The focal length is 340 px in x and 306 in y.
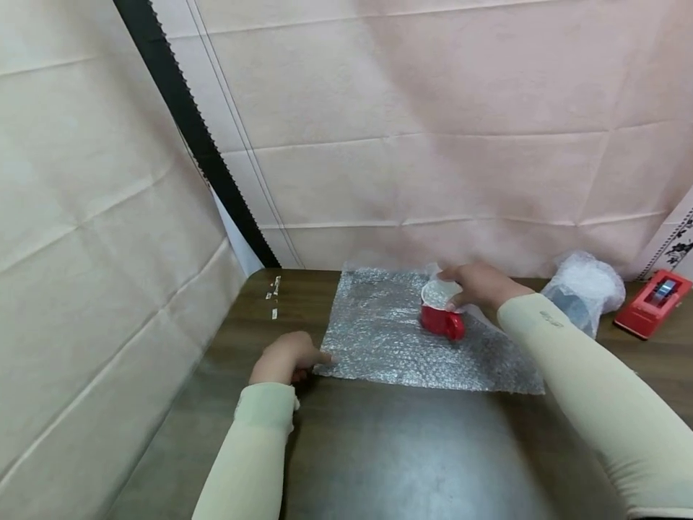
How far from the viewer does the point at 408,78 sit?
508 millimetres

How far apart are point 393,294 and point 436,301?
16.3 centimetres

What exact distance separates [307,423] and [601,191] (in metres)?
0.671

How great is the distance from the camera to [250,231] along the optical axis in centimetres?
77.5

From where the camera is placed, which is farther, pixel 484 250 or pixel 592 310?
pixel 484 250

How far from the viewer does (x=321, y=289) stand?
2.648 ft

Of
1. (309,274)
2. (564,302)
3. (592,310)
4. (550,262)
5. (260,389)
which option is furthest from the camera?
(309,274)

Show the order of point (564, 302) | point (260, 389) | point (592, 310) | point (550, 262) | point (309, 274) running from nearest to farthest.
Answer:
1. point (260, 389)
2. point (592, 310)
3. point (564, 302)
4. point (550, 262)
5. point (309, 274)

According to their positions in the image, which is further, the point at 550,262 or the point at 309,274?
the point at 309,274

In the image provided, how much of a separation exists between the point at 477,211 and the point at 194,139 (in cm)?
54.0

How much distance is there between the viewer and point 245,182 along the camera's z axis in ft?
2.201

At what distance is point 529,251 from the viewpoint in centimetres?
71.1

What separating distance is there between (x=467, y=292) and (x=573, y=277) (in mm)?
226

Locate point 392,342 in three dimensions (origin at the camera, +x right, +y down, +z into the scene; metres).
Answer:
(0.090, 0.178, 0.664)

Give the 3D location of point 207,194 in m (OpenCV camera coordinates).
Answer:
(-0.286, -0.150, 0.735)

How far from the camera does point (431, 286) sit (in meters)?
0.634

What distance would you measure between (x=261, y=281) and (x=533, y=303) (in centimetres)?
61.9

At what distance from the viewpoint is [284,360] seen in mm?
506

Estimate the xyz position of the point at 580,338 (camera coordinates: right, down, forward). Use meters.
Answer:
(0.266, 0.099, 0.368)

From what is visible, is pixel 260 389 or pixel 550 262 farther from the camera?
pixel 550 262

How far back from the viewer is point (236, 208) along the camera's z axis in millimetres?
723

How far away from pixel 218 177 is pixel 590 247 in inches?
29.19

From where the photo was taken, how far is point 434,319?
2.158 feet
